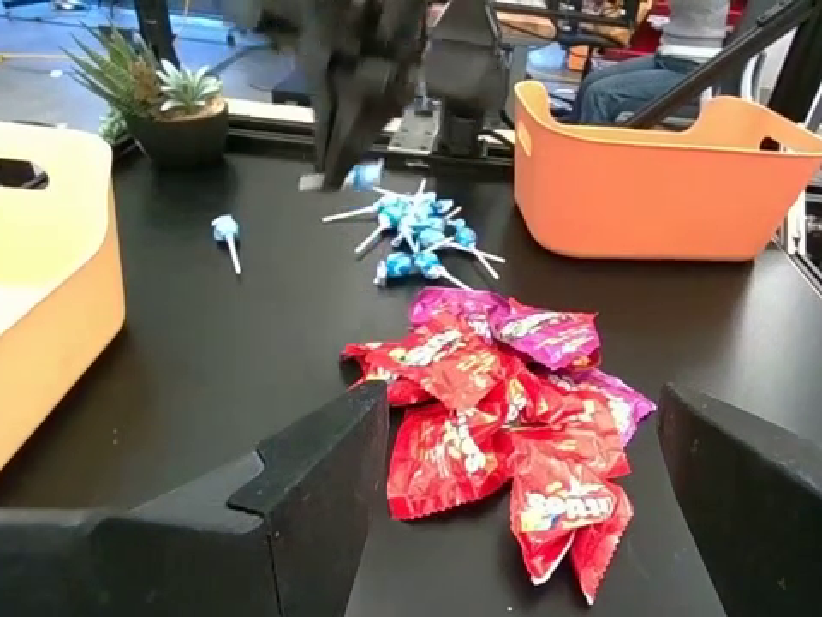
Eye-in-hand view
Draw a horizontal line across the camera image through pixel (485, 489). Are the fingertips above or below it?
above
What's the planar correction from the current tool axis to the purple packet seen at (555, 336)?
4.2 cm right / 8.4 cm down
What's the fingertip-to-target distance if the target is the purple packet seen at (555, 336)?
26.0 cm
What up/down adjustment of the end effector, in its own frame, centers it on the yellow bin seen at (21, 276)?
5.0 cm down
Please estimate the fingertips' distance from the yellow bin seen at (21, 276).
42.5 cm
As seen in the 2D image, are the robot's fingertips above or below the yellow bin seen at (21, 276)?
below
